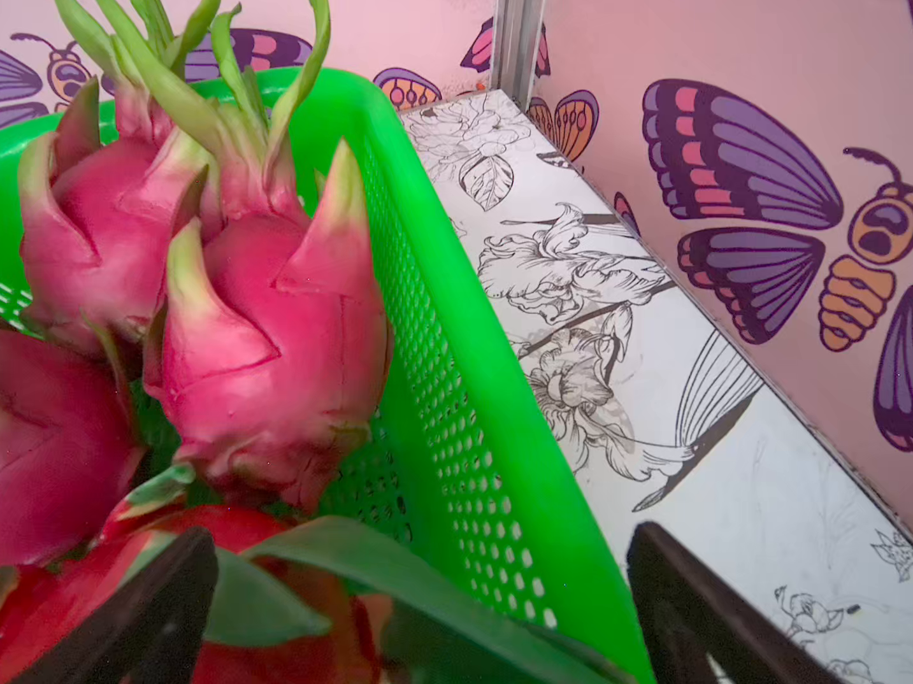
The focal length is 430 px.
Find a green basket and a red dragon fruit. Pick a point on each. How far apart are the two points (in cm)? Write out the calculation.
Green basket: at (461, 481), depth ≈ 17.4 cm
Red dragon fruit: at (266, 370), depth ≈ 16.4 cm
Offset across the image ≈ 8.7 cm
Depth offset = 17.4 − 16.4 = 1.0 cm
Total distance = √(offset across the image² + depth offset²) = √(8.7² + 1.0²) = 8.8 cm
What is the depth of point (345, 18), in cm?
38.5
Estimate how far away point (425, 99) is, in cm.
46.0
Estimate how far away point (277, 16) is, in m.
0.369
